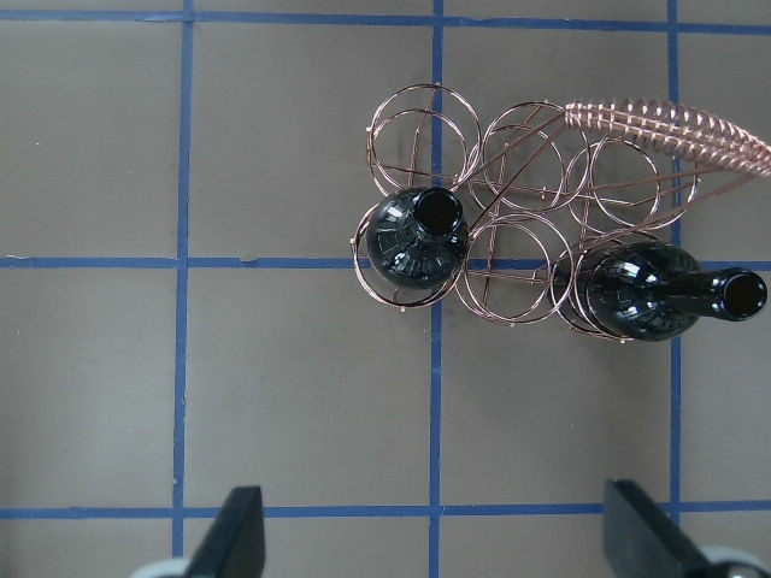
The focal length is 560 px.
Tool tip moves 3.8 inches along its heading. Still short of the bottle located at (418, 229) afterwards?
yes
